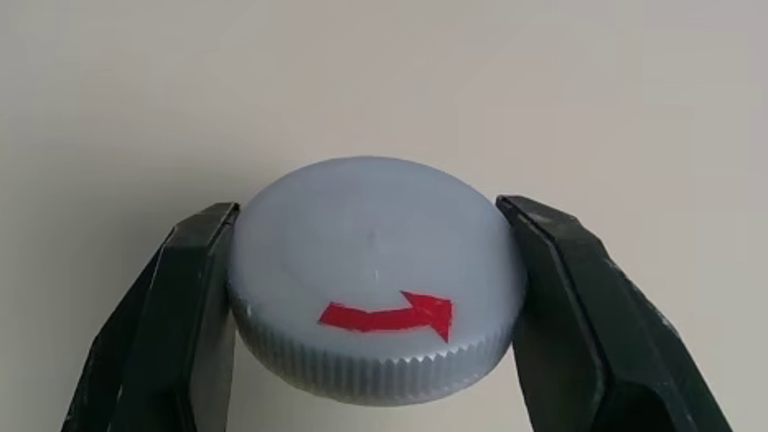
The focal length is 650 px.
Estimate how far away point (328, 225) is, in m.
0.113
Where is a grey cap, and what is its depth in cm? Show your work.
Location: (376, 279)
Endpoints: (229, 281), (523, 281)
Span in pixels = 523 - 229 = 294 px
Actual span: about 4.9 cm
Depth = focal length * actual span / span in pixels = 650 * 4.9 / 294 = 10.8 cm
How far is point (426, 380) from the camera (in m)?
0.097
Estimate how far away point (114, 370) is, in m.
0.081
